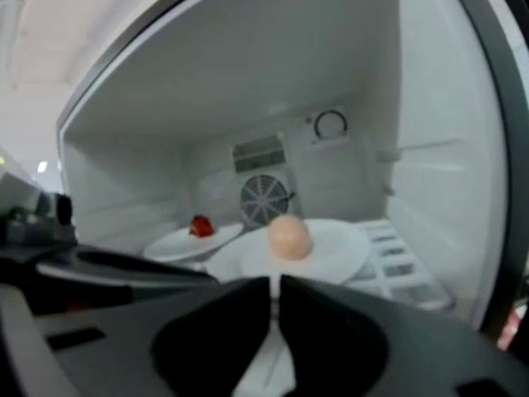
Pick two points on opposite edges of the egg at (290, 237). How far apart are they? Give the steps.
Physical size ~ 4.1 cm
Endpoints: (268, 237), (312, 237)
Size in pixels = 312 - 268 = 44 px
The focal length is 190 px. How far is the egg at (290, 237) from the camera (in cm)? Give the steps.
Depth = focal length * physical size / size in pixels = 190 * 4.1 / 44 = 17.7 cm
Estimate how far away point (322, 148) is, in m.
0.263
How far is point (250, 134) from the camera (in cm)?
29.6
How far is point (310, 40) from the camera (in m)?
0.121
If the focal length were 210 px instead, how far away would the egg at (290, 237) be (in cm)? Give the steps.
Depth = focal length * physical size / size in pixels = 210 * 4.1 / 44 = 19.6 cm
